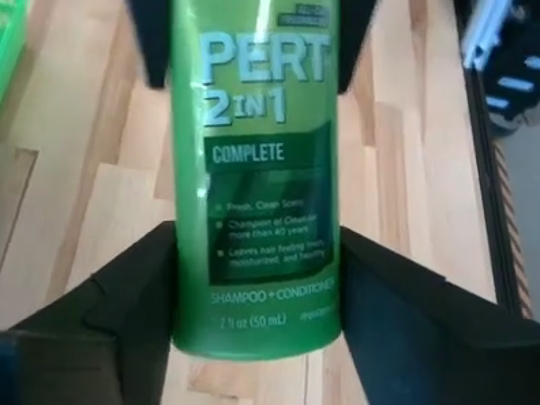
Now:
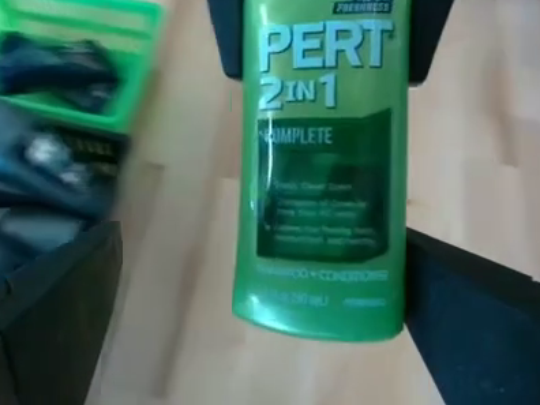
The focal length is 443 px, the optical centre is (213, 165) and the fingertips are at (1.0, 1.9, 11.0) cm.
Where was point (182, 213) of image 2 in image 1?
[56, 201]
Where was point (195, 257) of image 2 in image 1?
[70, 245]
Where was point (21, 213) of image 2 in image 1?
out of view
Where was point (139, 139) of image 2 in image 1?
[8, 124]
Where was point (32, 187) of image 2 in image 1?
out of view
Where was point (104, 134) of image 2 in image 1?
out of view
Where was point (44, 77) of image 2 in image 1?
out of view
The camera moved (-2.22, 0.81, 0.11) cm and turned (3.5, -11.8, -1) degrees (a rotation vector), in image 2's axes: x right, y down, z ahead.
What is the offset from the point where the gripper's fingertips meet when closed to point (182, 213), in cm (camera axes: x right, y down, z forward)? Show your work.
Same point in image 1: (56, 201)
Lens distortion: small
Corrected for the turn = (56, 201) rotated by (-3.5, 11.8, 1) degrees = (152, 224)
Shift in x = 152 − 182 = -30 px
Pixels from centre = 152 − 213 = -61 px
Depth = (focal length × move right − pixels from centre × move ahead) ÷ shift = (443 × (-2.22) − (-61) × 0.11) ÷ (-30) = (-983.46 − (-6.71)) ÷ (-30) = -976.75 ÷ (-30) = 32.6 cm
Right of the camera = (x − centre x) × depth ÷ focal length = (182 − 213) × 32.6 ÷ 443 = -2.3 cm
Down from the camera = (y − centre y) × depth ÷ focal length = (213 − 165) × 32.6 ÷ 443 = 3.5 cm
From the fingertips = (right, down, depth) − fingertips = (-2.3, 3.5, 32.6) − (1.0, 1.9, 11.0) = (-3.3, 1.6, 21.6) cm
Between the fingers? no
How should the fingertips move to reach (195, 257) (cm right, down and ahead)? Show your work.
Same point in image 1: (70, 245)
Lens distortion: small
Corrected for the turn = (70, 245) rotated by (-3.5, 11.8, 1) degrees = (163, 268)
Shift in x = 163 − 195 = -32 px
Pixels from centre = 163 − 213 = -50 px
Depth = (focal length × move right − pixels from centre × move ahead) ÷ shift = (443 × (-2.22) − (-50) × 0.11) ÷ (-32) = (-983.46 − (-5.5)) ÷ (-32) = -977.96 ÷ (-32) = 30.6 cm
Right of the camera = (x − centre x) × depth ÷ focal length = (195 − 213) × 30.6 ÷ 443 = -1.2 cm
Down from the camera = (y − centre y) × depth ÷ focal length = (257 − 165) × 30.6 ÷ 443 = 6.4 cm
From the fingertips = (right, down, depth) − fingertips = (-1.2, 6.4, 30.6) − (1.0, 1.9, 11.0) = (-2.2, 4.5, 19.6) cm
Between the fingers? no
